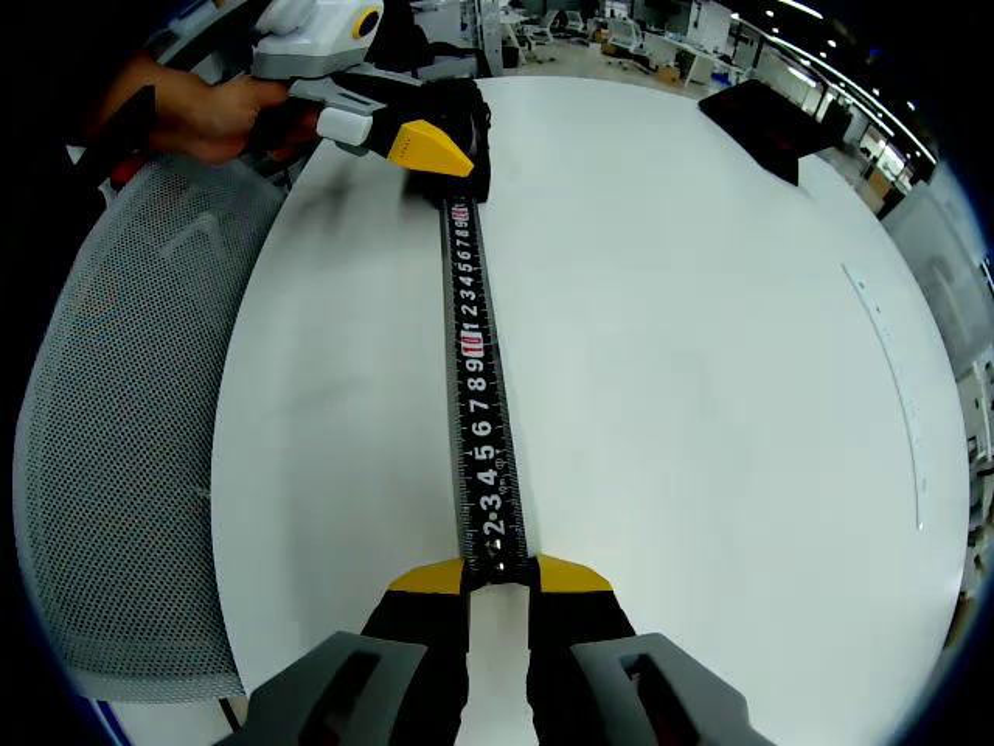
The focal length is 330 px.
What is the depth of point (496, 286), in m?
0.167
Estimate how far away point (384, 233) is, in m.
0.189
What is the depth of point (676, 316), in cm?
15.8
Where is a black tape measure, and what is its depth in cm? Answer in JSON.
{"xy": [488, 501], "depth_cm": 11.3}
